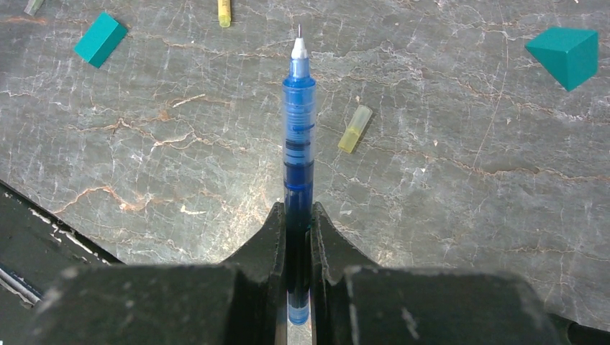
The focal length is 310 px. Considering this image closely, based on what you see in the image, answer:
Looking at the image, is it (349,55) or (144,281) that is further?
(349,55)

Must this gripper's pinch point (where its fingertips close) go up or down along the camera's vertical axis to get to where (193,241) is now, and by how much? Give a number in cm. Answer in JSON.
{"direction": "down", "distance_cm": 4.2}

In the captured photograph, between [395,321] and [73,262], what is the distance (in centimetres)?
34.6

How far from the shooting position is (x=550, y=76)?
24.0 centimetres

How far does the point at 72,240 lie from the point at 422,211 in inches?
12.48

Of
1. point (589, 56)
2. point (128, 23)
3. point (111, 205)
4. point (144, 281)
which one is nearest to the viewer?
point (144, 281)

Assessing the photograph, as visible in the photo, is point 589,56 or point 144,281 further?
point 589,56

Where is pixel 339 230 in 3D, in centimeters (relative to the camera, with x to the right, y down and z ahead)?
(2.9, 4.6, 25.1)

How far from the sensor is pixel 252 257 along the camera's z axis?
82mm

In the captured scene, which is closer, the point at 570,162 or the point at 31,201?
the point at 570,162

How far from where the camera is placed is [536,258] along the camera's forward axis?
8.87 inches

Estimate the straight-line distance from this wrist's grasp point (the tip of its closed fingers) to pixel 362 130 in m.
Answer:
0.132

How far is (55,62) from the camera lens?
0.323m

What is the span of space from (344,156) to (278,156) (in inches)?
2.20

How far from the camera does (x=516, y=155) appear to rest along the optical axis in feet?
0.776

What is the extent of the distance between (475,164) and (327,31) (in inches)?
6.60

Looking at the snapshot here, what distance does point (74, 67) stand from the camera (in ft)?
1.041

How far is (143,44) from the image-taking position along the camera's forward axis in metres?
0.307

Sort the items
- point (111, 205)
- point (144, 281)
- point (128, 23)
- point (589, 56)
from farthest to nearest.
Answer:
point (128, 23)
point (111, 205)
point (589, 56)
point (144, 281)

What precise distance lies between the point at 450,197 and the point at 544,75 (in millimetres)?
120

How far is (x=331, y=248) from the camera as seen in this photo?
0.090 meters

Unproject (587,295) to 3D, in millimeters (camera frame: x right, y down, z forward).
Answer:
(199, 86, 217)

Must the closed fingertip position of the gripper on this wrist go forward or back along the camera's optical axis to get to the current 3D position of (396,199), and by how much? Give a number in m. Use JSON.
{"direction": "forward", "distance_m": 0.098}

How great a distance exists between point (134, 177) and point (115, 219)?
0.140 ft

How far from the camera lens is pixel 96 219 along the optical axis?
0.290 metres

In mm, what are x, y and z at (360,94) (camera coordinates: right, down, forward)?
(48, -67, 263)

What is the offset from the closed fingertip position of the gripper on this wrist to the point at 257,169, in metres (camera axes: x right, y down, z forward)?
(-0.038, -0.020, 0.120)
